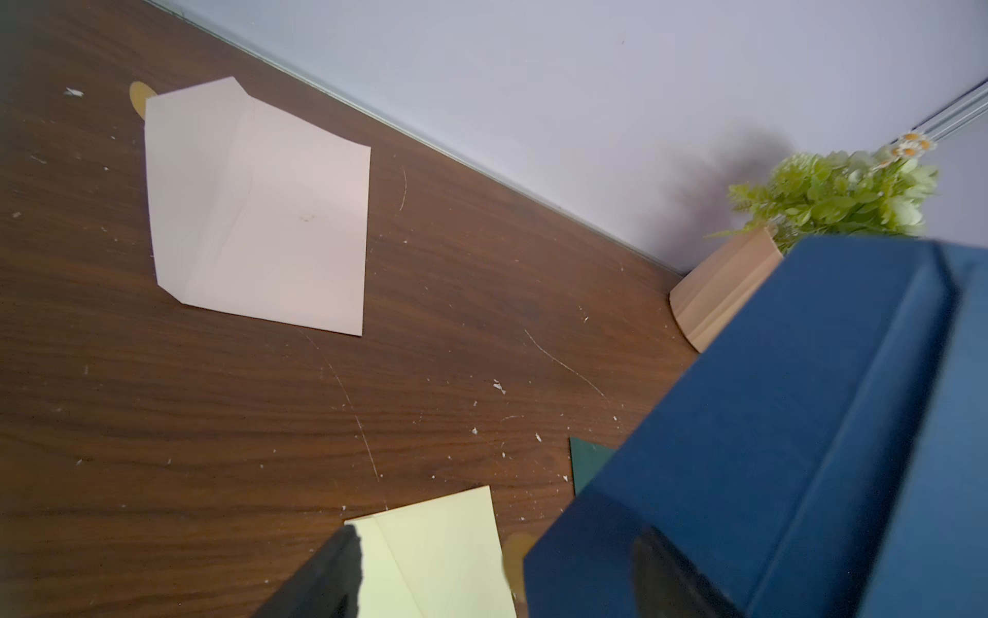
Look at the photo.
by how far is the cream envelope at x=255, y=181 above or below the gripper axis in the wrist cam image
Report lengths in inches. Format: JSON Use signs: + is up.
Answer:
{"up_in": 2.6}
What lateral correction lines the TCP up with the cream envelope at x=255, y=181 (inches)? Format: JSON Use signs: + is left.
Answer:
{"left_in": 7.8}
